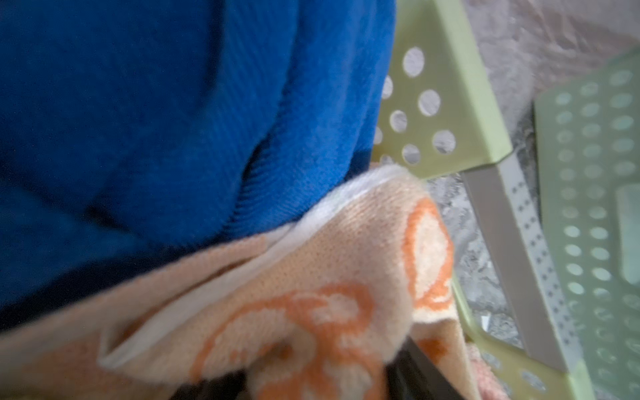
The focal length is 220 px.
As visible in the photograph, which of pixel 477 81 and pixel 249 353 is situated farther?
pixel 477 81

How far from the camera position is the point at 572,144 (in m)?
0.20

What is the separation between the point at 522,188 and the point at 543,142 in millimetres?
182

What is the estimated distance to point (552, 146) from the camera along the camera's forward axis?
0.691 ft

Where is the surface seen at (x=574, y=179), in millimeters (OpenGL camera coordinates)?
(235, 23, -202)

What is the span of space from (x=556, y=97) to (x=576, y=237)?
122mm

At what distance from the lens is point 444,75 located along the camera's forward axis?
0.277 feet

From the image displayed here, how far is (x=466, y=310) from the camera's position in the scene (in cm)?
17.3

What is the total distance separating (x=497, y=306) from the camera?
190mm

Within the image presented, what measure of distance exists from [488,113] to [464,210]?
0.369 feet

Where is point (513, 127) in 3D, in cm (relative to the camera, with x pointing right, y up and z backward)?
(18.0, 6.6, -20.1)

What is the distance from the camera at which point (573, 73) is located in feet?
0.76

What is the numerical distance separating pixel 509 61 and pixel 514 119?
0.161 feet

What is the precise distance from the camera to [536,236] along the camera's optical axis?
0.315 ft

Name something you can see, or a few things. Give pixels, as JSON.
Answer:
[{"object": "orange-and-cream patterned towel", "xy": [311, 294]}, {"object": "royal blue terry towel", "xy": [155, 121]}]

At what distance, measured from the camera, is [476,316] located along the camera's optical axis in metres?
0.18

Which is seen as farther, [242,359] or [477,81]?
[477,81]

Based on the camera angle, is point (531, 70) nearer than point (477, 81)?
No
